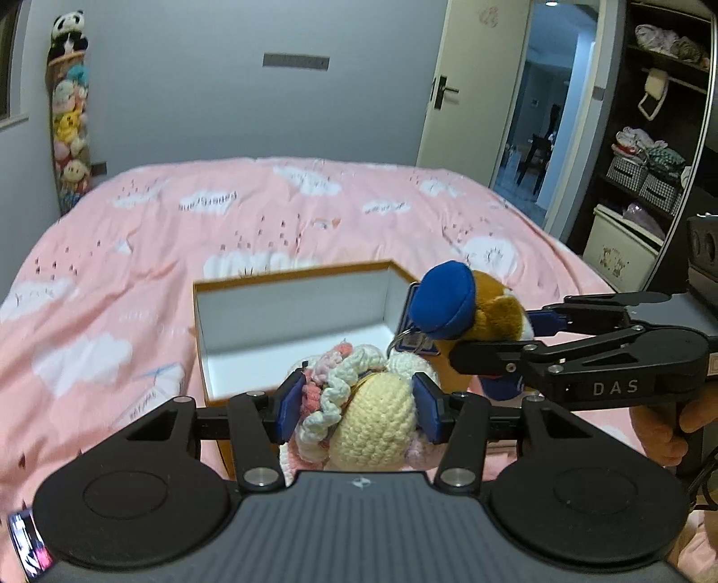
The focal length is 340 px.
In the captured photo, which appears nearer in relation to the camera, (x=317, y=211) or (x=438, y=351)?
(x=438, y=351)

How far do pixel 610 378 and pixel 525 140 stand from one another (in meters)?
5.358

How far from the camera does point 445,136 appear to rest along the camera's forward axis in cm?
223.5

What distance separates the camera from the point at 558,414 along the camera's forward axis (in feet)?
0.267

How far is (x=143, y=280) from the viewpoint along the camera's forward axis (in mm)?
514

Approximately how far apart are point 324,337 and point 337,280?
0.093m

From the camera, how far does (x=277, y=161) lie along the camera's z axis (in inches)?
46.38

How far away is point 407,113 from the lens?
6.934ft

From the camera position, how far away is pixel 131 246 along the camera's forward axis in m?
0.582

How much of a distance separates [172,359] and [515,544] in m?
0.443

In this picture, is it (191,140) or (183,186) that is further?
(191,140)

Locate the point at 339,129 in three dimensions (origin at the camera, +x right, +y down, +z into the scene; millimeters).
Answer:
(-143, -1162, 2063)

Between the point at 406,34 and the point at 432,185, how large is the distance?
1458mm

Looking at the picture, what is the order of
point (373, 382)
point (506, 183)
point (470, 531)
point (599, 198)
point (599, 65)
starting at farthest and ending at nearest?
1. point (506, 183)
2. point (599, 198)
3. point (599, 65)
4. point (373, 382)
5. point (470, 531)

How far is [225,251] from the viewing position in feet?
1.956

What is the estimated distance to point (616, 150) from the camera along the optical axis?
1585mm

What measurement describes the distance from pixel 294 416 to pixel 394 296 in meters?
0.418

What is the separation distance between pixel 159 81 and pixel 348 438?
2313 millimetres

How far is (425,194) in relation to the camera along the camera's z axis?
1171 mm

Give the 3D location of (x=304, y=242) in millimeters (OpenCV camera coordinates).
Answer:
(-120, -122, 697)

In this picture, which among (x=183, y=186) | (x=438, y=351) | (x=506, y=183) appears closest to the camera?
(x=438, y=351)

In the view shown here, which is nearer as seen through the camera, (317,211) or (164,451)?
(164,451)

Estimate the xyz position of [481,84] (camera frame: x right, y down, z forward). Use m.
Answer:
(0.920, -1.649, 2.042)
